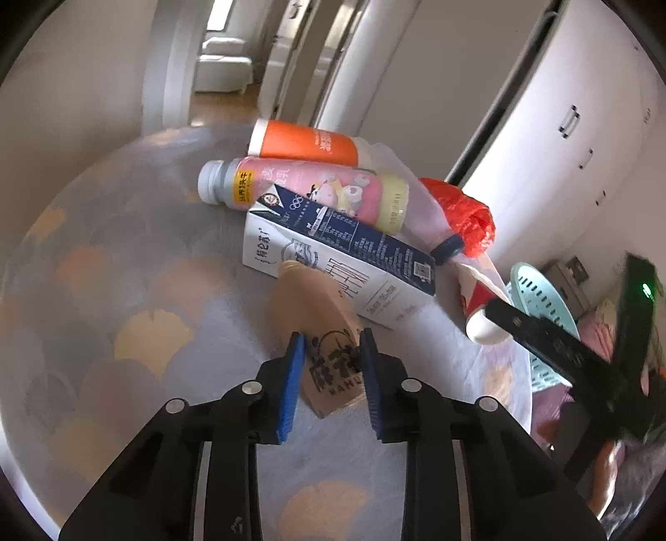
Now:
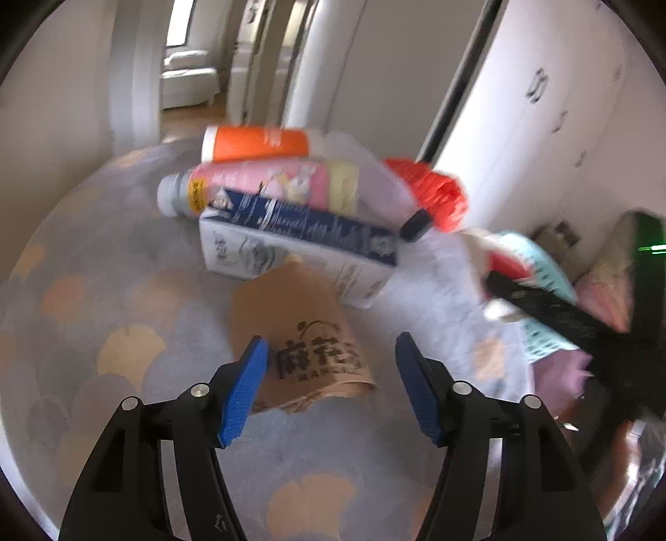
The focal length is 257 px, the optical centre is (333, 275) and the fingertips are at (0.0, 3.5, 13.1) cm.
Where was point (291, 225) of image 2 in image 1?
[340, 235]
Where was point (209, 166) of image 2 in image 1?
[258, 159]
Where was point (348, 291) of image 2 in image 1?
[381, 309]
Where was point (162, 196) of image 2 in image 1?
[203, 181]
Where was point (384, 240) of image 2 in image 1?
[425, 266]
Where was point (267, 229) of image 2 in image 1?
[316, 236]
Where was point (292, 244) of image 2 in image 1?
[337, 255]
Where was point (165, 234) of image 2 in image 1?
[200, 220]
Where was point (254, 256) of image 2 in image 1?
[295, 259]
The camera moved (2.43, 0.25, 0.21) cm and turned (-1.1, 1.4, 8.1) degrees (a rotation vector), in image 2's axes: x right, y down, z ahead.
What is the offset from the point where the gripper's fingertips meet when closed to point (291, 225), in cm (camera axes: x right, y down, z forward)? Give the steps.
Same point in image 1: (340, 235)
Lens distortion: small
Without the rotation = (340, 235) rotated by (1.1, -1.4, -8.1) degrees = (328, 230)
Disparity in x = 328 − 291 = 37 px
Pixels from centre = 328 − 333 = -5 px
Depth = (focal length × move right − pixels from centre × move ahead) ÷ disparity = (257 × 2.43 − (-5) × 0.21) ÷ 37 = (624.51 − (-1.05)) ÷ 37 = 625.56 ÷ 37 = 16.9 cm
Right of the camera = (x − centre x) × depth ÷ focal length = (291 − 333) × 16.9 ÷ 257 = -2.8 cm
Down from the camera = (y − centre y) × depth ÷ focal length = (225 − 275) × 16.9 ÷ 257 = -3.3 cm
Offset = (right, down, depth) − fingertips = (-2.8, -3.3, 16.9) − (0.0, 3.5, 13.1) = (-2.8, -6.8, 3.8) cm
Would closing now pinch that exact spot? no
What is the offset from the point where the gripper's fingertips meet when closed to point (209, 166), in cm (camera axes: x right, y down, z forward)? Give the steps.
Same point in image 1: (258, 159)
Lens distortion: too large to triangulate
Depth by eye ≈ 18.5 cm
Right of the camera ≈ -10.5 cm
Down from the camera ≈ -9.3 cm
Offset = (right, down, depth) − fingertips = (-10.5, -9.3, 18.5) − (0.0, 3.5, 13.1) = (-10.5, -12.8, 5.4) cm
Would closing now pinch that exact spot? no
